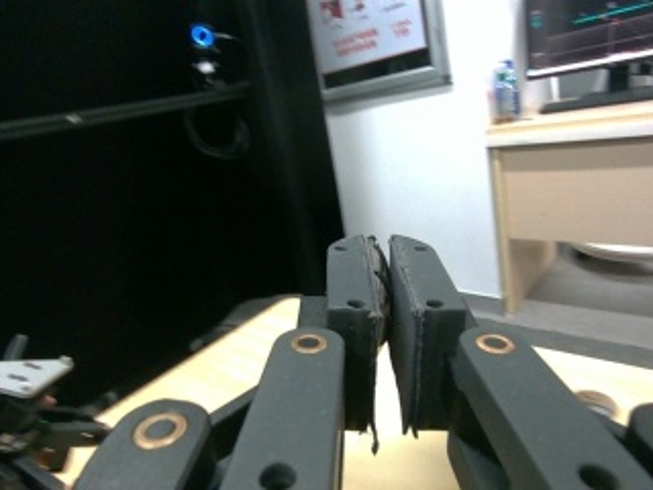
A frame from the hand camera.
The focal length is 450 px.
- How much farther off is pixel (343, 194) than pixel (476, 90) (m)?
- 0.52 m
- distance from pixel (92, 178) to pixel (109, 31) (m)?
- 0.46 m
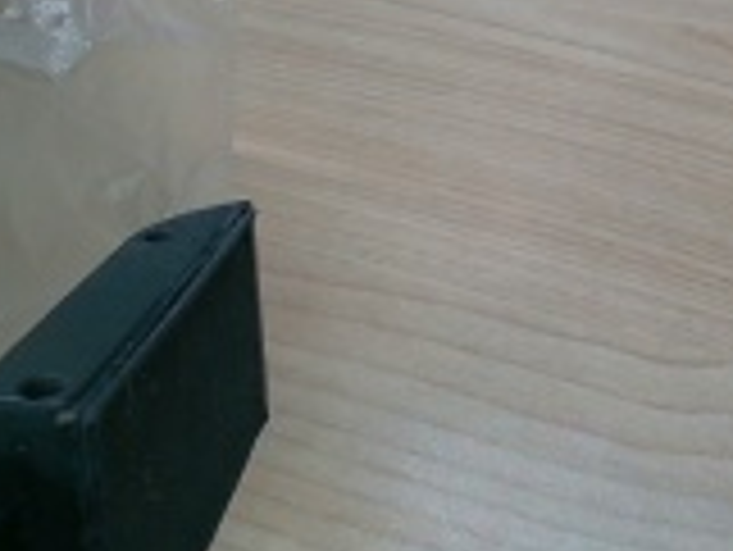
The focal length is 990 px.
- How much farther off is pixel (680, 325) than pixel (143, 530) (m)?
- 0.11 m
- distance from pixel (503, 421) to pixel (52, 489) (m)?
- 0.13 m
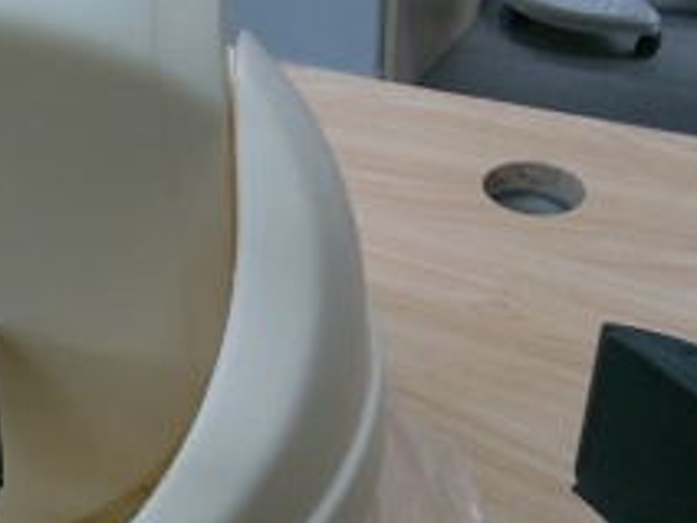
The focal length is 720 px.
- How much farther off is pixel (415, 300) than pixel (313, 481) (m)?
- 0.23 m
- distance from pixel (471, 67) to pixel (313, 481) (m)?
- 1.81 m
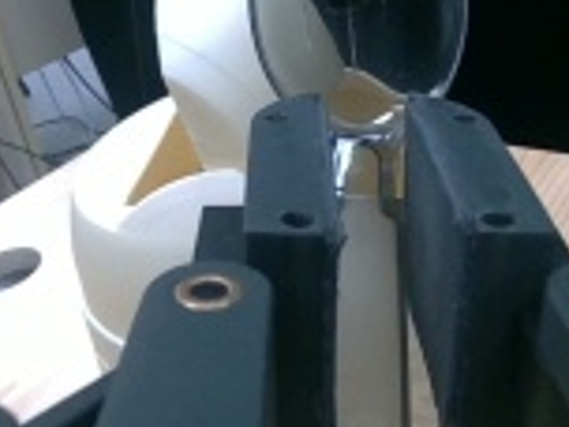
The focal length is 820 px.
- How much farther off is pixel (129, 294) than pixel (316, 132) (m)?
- 0.13 m
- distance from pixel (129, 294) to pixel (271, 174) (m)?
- 0.14 m
